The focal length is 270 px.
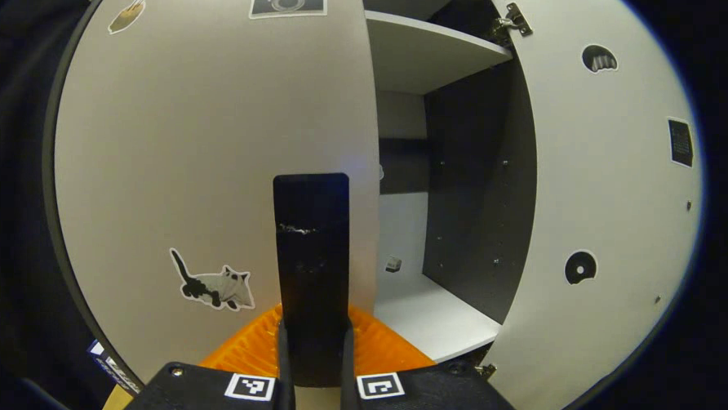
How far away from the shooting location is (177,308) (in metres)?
0.125

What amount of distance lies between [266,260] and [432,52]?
33.7cm

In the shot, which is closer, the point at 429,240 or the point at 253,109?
the point at 253,109

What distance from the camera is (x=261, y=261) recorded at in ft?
0.435

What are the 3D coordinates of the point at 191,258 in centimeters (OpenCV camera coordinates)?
(-9.8, 3.7, 12.4)

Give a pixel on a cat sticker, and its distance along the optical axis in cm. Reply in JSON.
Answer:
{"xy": [213, 286], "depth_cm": 12.9}

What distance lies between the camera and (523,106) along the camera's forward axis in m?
0.274

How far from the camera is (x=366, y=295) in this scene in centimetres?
14.1

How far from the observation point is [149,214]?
11.5cm

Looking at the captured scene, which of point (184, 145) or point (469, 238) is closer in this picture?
point (184, 145)

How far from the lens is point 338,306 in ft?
0.348

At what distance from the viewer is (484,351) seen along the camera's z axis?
1.115ft

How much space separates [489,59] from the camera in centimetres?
28.1

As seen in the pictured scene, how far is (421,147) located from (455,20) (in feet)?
0.970

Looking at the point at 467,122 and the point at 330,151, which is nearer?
the point at 330,151

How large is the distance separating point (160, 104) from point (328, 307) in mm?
159

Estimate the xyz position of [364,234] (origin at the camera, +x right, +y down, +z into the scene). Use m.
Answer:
(0.000, 0.018, 0.137)

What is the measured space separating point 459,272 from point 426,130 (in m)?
0.319
